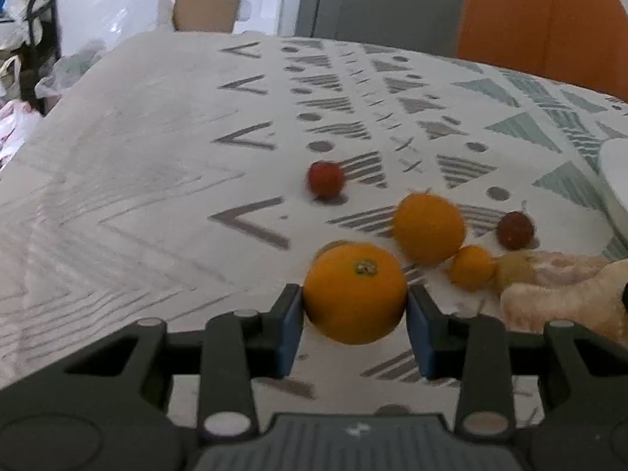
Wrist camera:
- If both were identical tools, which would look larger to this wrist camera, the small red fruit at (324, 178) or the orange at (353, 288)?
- the orange
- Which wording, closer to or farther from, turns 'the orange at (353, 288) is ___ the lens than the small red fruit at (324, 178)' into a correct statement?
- closer to
